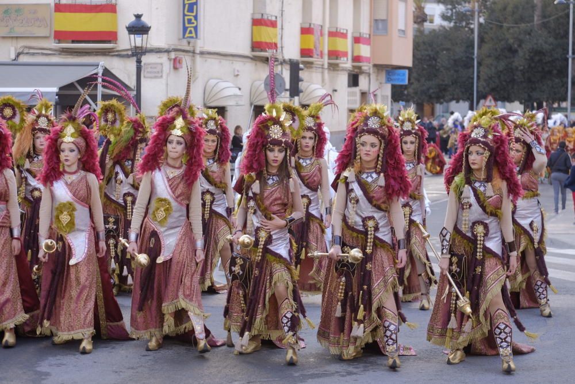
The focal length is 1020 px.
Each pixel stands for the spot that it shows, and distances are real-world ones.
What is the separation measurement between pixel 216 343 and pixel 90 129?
2222 millimetres

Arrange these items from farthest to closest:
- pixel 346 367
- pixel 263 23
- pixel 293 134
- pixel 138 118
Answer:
pixel 263 23
pixel 138 118
pixel 293 134
pixel 346 367

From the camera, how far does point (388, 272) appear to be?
27.1 feet

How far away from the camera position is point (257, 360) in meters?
8.29

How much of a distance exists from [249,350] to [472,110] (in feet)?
186

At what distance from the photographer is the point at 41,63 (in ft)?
76.5

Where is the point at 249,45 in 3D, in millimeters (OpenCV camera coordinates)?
(-1166, -4539, 31531)

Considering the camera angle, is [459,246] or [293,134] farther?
[293,134]

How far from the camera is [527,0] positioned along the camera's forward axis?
57969mm

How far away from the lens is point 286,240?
8484 mm

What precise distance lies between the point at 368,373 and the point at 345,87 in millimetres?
33657

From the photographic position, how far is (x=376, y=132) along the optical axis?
27.4ft

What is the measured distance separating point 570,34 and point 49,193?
40.6m

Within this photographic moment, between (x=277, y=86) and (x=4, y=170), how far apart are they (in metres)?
10.4

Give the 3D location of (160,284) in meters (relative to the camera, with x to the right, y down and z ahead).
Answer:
(-1.07, 0.78, 8.58)

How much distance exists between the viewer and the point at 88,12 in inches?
1030

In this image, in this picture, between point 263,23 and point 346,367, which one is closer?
point 346,367

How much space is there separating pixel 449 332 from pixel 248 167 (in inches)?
84.9

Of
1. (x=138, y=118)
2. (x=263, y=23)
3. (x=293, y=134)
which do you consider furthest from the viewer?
(x=263, y=23)

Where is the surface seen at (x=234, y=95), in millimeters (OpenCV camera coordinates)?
(-1479, -2700, 28641)

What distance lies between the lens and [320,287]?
11.5 metres

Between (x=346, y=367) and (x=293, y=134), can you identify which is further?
(x=293, y=134)

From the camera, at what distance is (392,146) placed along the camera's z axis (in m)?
8.42
